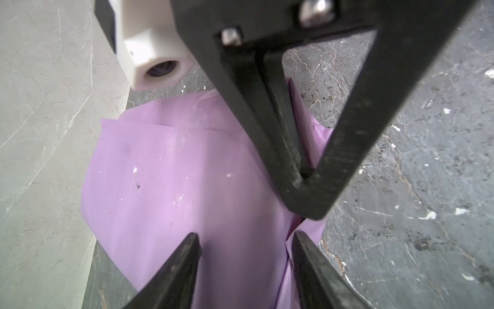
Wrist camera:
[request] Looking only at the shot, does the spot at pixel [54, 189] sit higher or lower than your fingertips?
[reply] higher
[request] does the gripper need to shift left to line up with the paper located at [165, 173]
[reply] yes
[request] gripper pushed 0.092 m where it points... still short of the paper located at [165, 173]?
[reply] no
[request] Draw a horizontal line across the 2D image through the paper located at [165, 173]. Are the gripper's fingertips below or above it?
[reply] below
